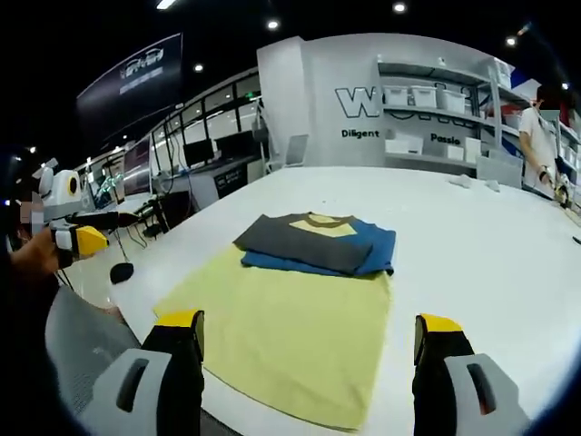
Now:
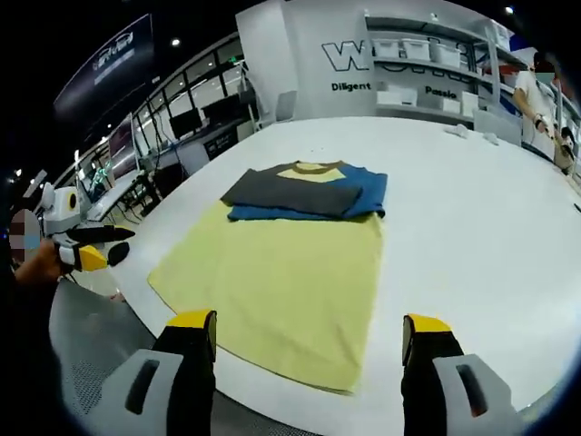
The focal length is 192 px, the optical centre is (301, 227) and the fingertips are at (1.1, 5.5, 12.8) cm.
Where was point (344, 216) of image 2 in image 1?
[355, 273]
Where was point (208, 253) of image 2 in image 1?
[219, 295]
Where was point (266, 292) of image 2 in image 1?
[278, 340]
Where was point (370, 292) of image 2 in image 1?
[378, 345]
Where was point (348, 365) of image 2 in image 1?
[355, 408]
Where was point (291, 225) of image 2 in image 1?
[304, 278]
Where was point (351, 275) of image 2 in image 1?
[361, 330]
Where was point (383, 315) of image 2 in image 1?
[389, 366]
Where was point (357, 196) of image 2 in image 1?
[367, 254]
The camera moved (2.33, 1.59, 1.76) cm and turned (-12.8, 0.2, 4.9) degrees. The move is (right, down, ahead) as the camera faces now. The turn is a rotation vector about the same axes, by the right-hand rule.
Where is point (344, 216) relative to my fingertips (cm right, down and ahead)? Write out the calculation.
In image 1: (355, 273)
Lens distortion: too large to triangulate
Depth ≈ 28.9 cm
Right of the camera = (x - centre x) · depth / focal length = (344 - 301) · 28.9 / 192 = 6.5 cm
Down from the camera = (y - centre y) · depth / focal length = (216 - 227) · 28.9 / 192 = -1.7 cm
From the fingertips = (right, down, depth) - fingertips = (6.5, -1.7, 28.9) - (1.1, 5.5, 12.8) = (5.4, -7.2, 16.1) cm
Between the fingers? no
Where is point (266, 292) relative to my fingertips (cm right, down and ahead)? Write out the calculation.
In image 1: (278, 340)
Lens distortion: large, but it has little effect on this depth
Corrected for the turn = (278, 340) rotated by (12.8, -0.2, -4.9) degrees = (287, 290)
Parallax in x = 287 - 266 = 21 px
Pixels from centre = 287 - 301 = -14 px
Depth = (focal length · move right - pixels from centre · move ahead) / parallax = (192 · 2.33 - (-14) · 1.76) / 21 = (447.36 - (-24.64)) / 21 = 472 / 21 = 22.5 cm
Right of the camera ≈ -4.4 cm
Down from the camera ≈ 8.0 cm
From the fingertips = (right, down, depth) - fingertips = (-4.4, 8.0, 22.5) - (1.1, 5.5, 12.8) = (-5.5, 2.5, 9.7) cm
Between the fingers? no
